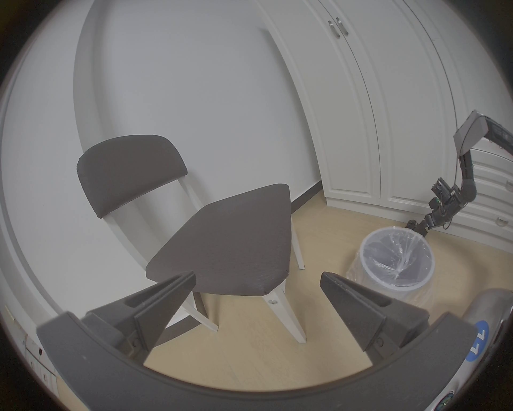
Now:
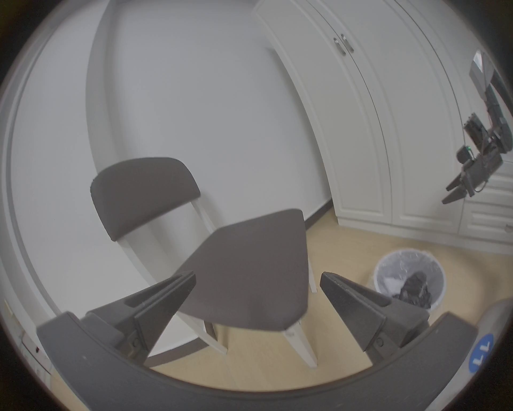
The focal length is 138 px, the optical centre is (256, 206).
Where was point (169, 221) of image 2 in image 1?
[156, 199]
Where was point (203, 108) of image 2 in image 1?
[191, 86]
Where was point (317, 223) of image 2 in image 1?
[306, 204]
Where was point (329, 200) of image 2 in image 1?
[319, 181]
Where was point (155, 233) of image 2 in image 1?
[143, 214]
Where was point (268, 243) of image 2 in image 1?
[253, 214]
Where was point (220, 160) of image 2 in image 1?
[208, 138]
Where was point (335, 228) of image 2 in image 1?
[324, 209]
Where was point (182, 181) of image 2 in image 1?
[168, 158]
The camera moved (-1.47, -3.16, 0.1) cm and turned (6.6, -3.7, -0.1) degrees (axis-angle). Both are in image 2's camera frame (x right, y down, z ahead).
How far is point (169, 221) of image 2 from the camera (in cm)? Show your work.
Same point in image 1: (156, 199)
Lens distortion: too large to triangulate
Depth by eye ≈ 61.9 cm
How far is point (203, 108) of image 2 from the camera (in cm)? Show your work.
Same point in image 1: (191, 86)
Lens distortion: too large to triangulate
Depth by eye ≈ 64.9 cm
